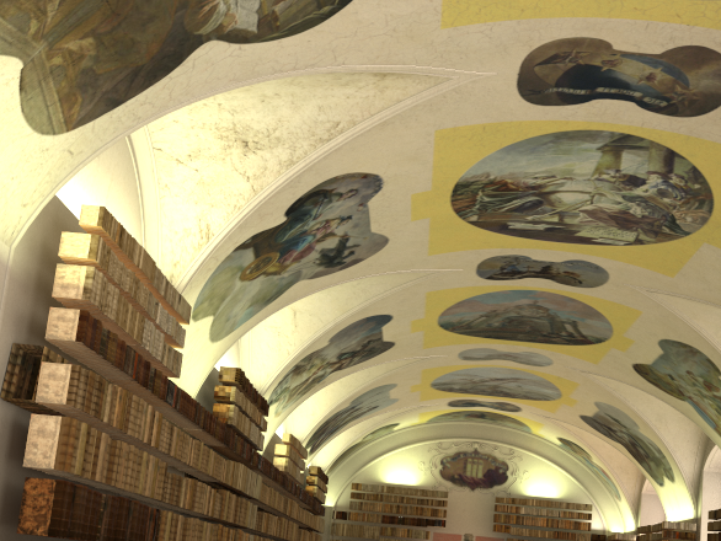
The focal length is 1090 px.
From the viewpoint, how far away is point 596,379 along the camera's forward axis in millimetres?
27385

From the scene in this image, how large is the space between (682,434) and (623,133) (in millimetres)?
16360

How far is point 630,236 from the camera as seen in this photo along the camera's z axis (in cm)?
1734

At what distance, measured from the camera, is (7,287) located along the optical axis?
9436 mm

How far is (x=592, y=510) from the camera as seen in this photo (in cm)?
3772

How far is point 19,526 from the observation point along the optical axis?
9290 mm

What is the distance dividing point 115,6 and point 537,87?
18.6 ft

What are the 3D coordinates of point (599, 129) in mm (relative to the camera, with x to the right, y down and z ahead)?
(3019, -1771, 13790)

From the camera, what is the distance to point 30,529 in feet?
30.4

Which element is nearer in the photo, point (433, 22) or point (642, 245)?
point (433, 22)

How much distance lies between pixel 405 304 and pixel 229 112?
9.56m

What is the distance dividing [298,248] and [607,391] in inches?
566

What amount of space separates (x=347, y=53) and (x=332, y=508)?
94.9ft

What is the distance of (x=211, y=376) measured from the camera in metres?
18.7

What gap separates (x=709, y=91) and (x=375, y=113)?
12.5ft

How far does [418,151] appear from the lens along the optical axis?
1421 cm

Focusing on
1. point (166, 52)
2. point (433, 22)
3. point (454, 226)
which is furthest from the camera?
point (454, 226)

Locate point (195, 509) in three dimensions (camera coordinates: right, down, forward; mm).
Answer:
(-2298, 3323, 15102)

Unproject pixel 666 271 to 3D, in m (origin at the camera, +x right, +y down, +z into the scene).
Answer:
(5.19, 0.00, 18.31)

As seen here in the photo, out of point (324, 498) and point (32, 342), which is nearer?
point (32, 342)

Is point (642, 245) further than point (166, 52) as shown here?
Yes

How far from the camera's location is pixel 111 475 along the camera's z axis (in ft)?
35.5

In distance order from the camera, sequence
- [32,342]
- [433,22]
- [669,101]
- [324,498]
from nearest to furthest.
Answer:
1. [32,342]
2. [433,22]
3. [669,101]
4. [324,498]
